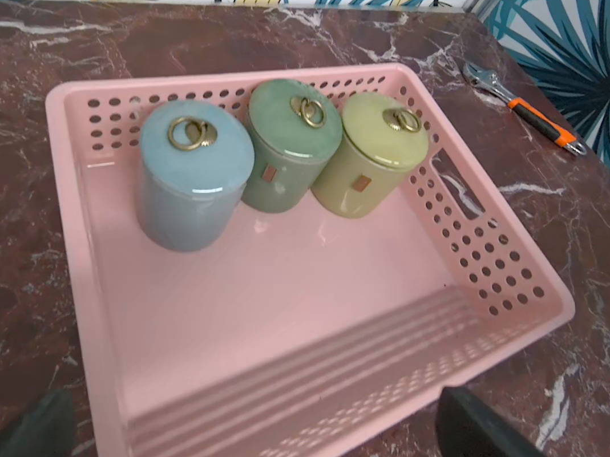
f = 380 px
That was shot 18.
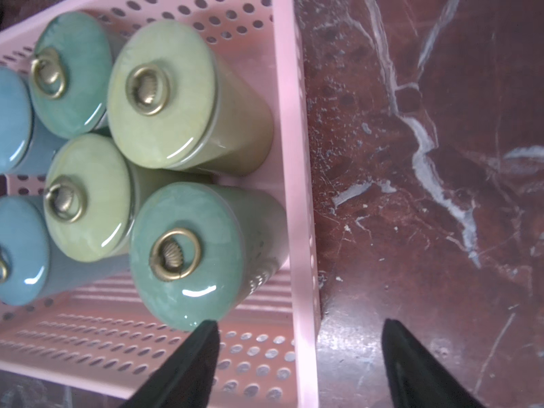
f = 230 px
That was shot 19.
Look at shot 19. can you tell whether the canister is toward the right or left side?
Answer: left
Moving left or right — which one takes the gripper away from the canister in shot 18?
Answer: right
